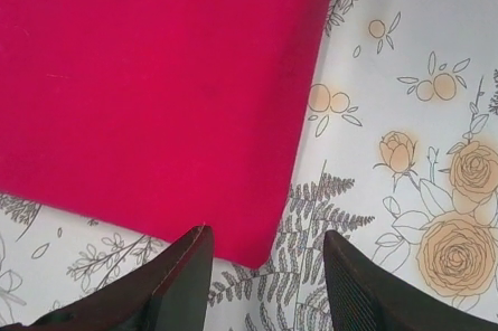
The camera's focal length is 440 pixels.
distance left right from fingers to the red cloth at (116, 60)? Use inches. Should be 2.5 inches left.
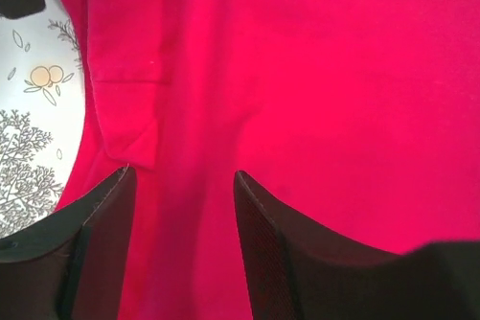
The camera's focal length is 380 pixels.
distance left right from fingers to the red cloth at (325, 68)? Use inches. Should be 3.0 inches right.
